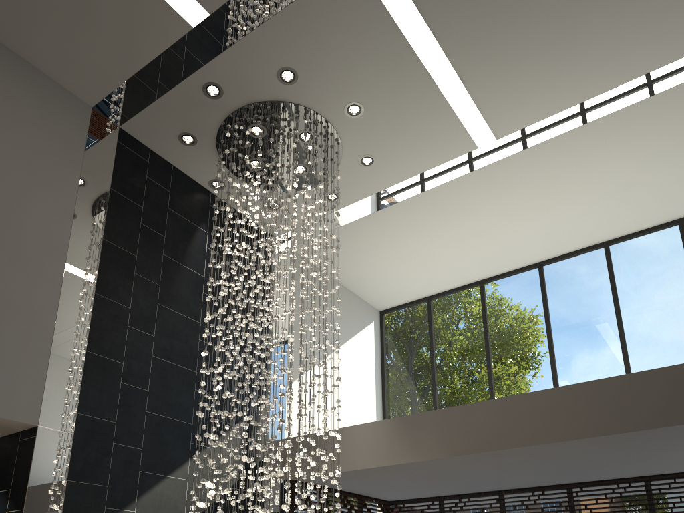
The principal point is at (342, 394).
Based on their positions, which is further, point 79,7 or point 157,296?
point 157,296

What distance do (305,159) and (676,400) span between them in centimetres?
381

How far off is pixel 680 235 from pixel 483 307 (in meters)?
2.58

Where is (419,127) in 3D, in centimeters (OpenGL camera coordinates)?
(78, 266, -574)

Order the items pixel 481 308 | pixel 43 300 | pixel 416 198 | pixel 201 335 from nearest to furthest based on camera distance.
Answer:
pixel 43 300 < pixel 201 335 < pixel 416 198 < pixel 481 308

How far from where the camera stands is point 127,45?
485 centimetres

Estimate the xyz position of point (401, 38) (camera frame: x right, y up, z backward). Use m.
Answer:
(0.49, 2.97, -4.80)

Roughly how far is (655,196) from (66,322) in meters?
6.52

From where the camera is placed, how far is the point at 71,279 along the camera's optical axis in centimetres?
495

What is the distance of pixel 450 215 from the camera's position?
279 inches

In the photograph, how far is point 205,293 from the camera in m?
6.26

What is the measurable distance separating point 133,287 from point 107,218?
2.18 ft

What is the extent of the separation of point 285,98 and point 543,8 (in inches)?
90.3

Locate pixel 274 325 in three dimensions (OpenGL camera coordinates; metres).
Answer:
(-0.84, 0.86, -7.15)

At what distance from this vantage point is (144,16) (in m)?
4.61

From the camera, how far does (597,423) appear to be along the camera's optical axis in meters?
4.90

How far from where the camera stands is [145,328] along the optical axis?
5.50 m

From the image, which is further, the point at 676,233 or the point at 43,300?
the point at 676,233

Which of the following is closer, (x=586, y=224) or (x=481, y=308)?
(x=586, y=224)

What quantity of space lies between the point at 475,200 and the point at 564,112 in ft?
4.75

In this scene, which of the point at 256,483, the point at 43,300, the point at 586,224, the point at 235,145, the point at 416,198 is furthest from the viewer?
the point at 586,224

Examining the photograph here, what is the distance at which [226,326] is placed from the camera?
6.44m

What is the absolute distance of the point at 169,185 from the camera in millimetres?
6126
